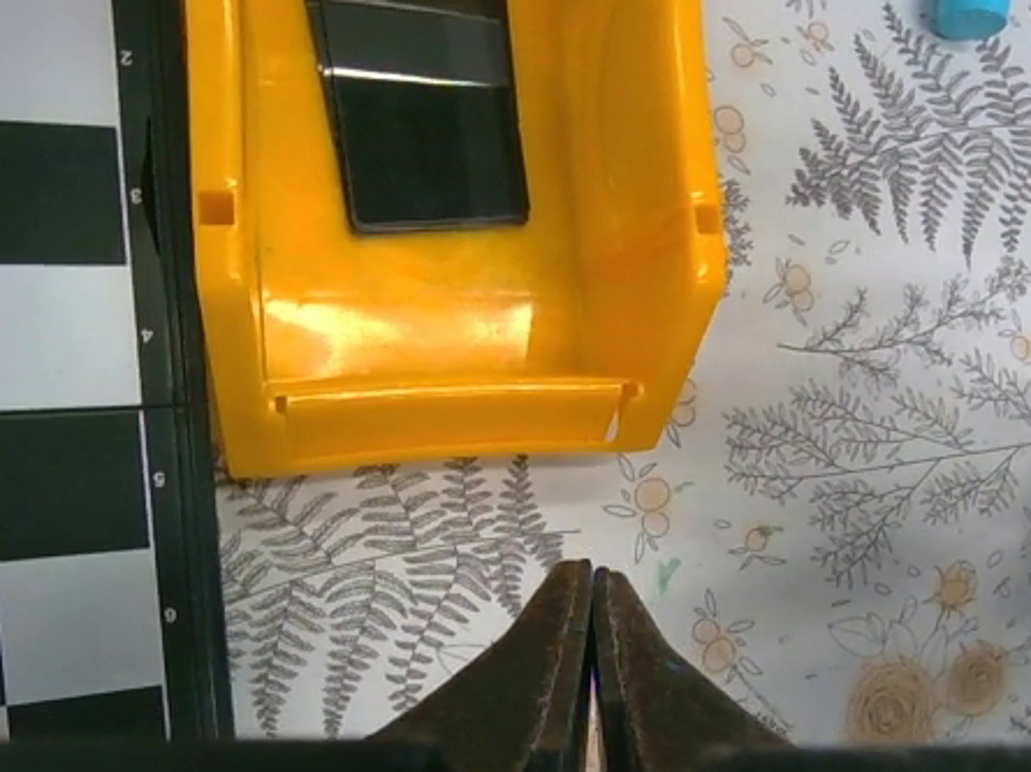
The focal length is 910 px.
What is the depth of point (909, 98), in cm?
34.0
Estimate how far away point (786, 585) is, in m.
0.32
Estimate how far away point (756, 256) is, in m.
0.32
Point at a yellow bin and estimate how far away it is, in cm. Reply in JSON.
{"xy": [538, 337], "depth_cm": 28.5}
